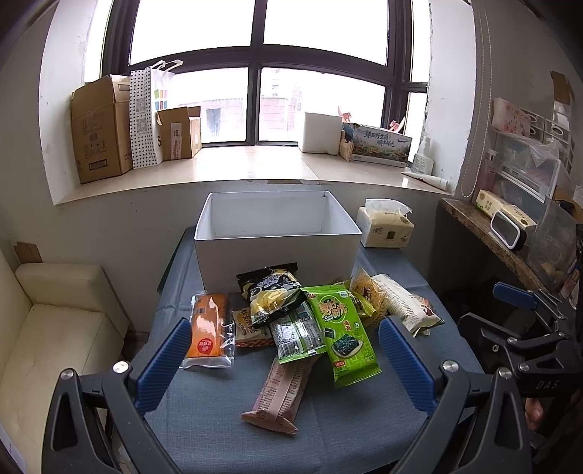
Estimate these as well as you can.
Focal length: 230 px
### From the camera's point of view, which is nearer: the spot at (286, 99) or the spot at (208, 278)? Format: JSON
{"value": "spot at (208, 278)"}

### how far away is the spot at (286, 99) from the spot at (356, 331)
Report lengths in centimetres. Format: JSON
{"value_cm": 106.2}

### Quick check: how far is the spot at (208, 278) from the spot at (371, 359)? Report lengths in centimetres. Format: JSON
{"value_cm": 29.6}

